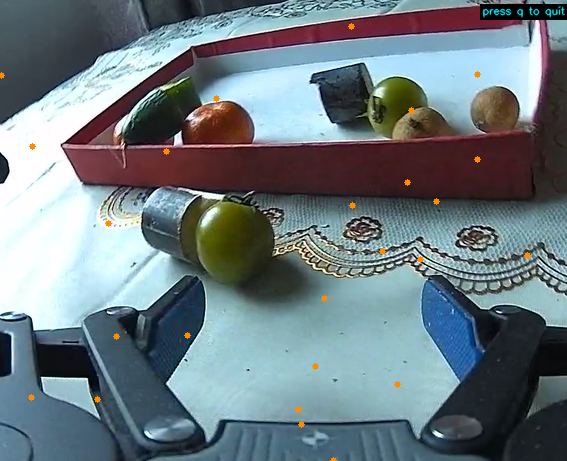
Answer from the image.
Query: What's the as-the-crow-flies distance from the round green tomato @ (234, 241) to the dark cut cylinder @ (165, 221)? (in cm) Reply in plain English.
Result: It comes to 3.8 cm.
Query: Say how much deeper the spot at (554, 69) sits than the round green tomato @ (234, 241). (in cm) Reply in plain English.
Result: Around 8.0 cm, I think.
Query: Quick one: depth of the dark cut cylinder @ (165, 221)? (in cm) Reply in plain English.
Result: Its depth is about 21.9 cm.
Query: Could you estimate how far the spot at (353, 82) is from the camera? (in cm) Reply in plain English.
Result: It's about 27.6 cm away.
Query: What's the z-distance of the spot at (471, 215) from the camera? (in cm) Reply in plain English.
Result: Around 20.4 cm.
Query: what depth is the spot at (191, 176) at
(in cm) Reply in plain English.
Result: About 27.9 cm.
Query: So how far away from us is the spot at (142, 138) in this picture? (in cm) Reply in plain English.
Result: Approximately 28.8 cm.
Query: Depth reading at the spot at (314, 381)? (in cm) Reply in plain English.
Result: That's 16.3 cm.
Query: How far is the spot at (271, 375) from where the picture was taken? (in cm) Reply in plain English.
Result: The spot at (271, 375) sits about 17.1 cm away.
